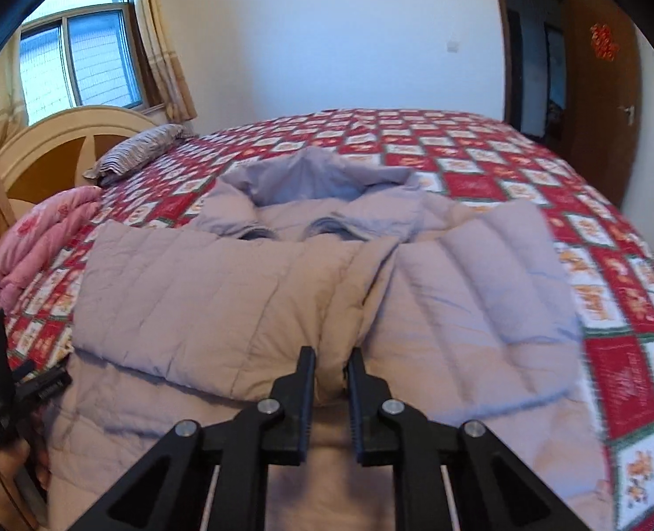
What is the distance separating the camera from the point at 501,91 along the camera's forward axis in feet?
4.871

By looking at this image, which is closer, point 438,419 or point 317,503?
point 317,503

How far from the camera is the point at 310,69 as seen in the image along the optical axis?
1643mm

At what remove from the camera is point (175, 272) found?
0.632 feet

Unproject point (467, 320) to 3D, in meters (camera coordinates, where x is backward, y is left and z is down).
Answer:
(-0.155, -0.091, 0.034)

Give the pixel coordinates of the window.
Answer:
[77, 69]

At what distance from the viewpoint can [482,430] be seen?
0.059 metres

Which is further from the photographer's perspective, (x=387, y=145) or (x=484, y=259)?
(x=387, y=145)

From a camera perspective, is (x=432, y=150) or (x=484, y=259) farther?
(x=432, y=150)

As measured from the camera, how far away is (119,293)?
181 millimetres

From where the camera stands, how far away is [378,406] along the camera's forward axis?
7.4 cm

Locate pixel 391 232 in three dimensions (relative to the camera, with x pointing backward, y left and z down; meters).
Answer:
(-0.250, -0.061, -0.031)

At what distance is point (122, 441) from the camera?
0.375ft

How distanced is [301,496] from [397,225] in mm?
231

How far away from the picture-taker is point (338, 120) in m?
0.937

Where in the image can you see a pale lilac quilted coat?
(256, 294)

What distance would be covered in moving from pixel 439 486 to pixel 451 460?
0.065ft

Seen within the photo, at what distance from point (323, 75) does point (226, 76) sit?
77.1cm

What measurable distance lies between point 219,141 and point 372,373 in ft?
3.754
